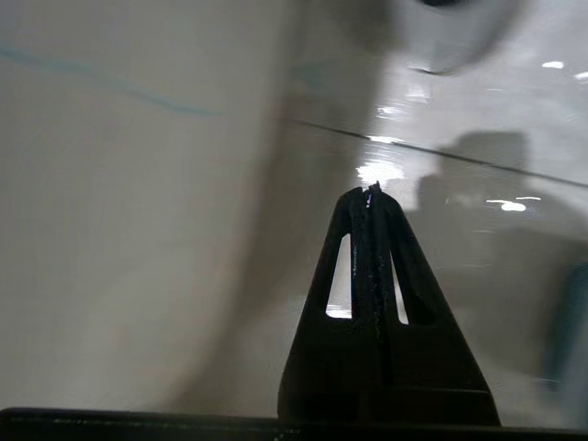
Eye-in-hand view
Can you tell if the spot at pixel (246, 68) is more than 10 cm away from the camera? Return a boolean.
true
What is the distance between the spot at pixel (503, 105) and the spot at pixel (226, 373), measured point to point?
approximately 32.3 cm
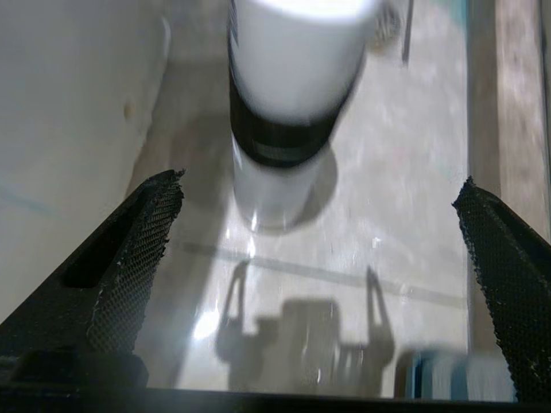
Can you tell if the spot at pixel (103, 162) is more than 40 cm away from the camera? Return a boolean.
false
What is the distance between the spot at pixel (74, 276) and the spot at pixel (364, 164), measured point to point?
approximately 30.3 cm
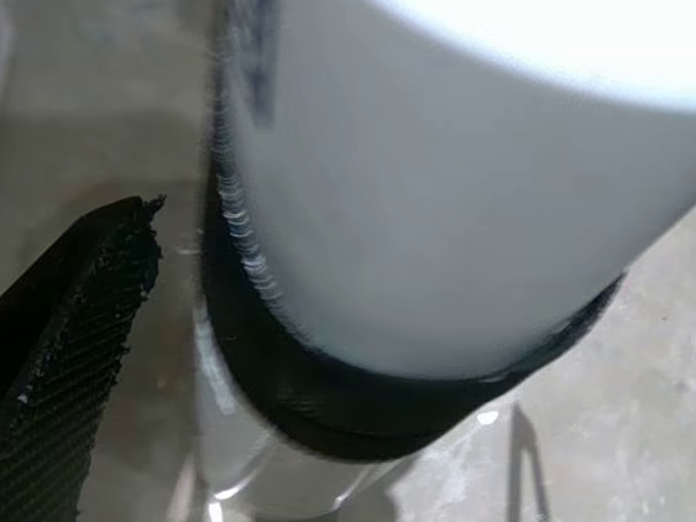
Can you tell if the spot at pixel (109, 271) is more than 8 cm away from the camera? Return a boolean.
true
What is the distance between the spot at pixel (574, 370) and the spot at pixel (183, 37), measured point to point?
approximately 20.1 cm
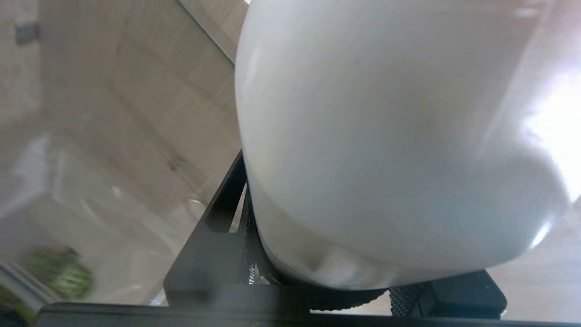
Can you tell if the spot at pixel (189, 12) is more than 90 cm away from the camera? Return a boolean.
false
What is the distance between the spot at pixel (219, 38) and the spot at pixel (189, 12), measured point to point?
approximately 7.9 cm
